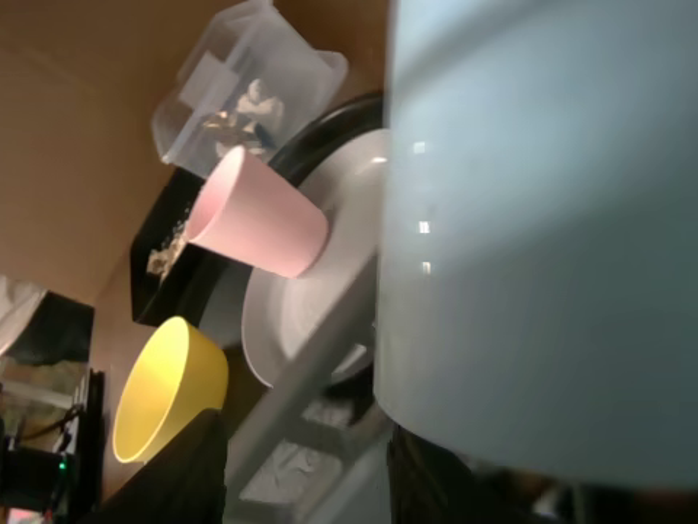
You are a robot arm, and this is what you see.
camera range to pixel <370, 70>	462 millimeters.
farther one between pixel <34, 450> and pixel <282, 230>	Pixel <34, 450>.
z offset pixel <119, 28> from pixel <218, 80>	338 millimeters.
pixel <92, 133> depth from viewpoint	822 millimeters.
range to pixel <269, 449>	158 millimeters.
3D dist pixel <119, 28> to pixel <34, 450>	682 millimeters.
